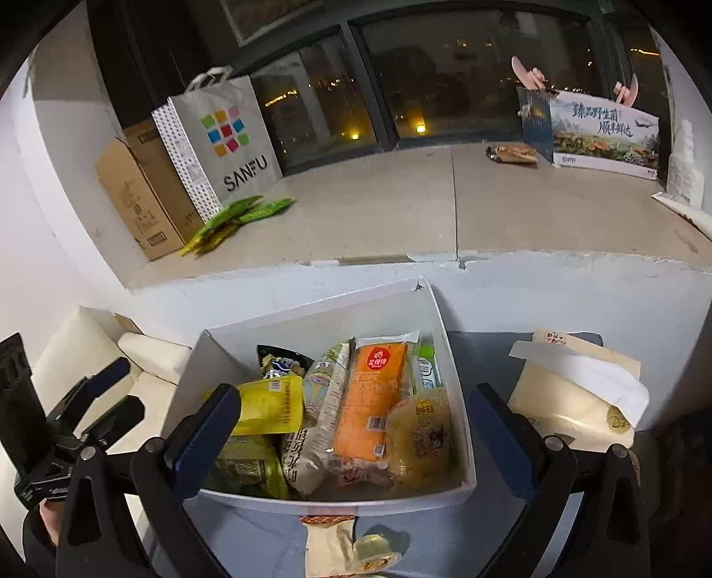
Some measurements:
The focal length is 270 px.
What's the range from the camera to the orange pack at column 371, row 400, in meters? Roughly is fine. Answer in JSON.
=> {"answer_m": 0.25}
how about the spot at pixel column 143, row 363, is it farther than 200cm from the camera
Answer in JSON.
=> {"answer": false}
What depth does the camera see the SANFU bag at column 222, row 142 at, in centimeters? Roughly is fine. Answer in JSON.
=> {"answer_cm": 59}
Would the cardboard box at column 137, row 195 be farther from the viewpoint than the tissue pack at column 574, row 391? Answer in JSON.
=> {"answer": true}
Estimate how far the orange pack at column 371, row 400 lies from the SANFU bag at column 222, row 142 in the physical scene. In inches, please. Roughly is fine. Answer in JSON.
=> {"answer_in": 29}
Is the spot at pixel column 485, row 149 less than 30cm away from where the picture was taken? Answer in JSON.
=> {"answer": false}
